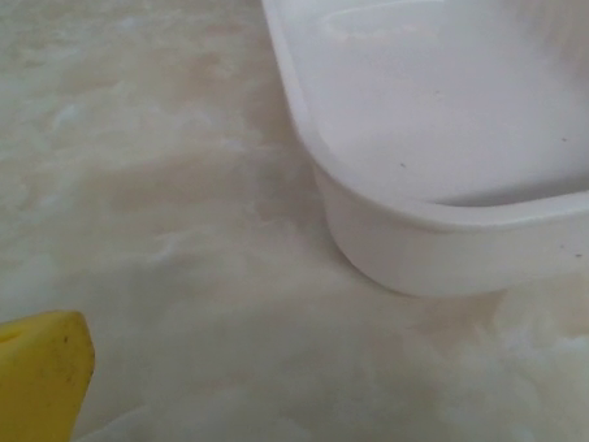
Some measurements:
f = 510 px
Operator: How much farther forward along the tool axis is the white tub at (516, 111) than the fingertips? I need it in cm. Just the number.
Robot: 16.4
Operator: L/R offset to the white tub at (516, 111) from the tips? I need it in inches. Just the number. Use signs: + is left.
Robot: -3.3
